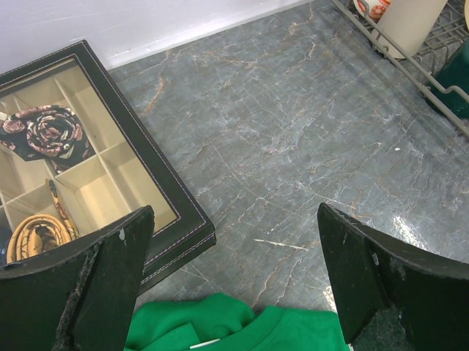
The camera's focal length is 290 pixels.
(1) How far are you from the green cloth at [162, 325]? Measure from the fingertips. In m, please.
Solution: 0.201 meters
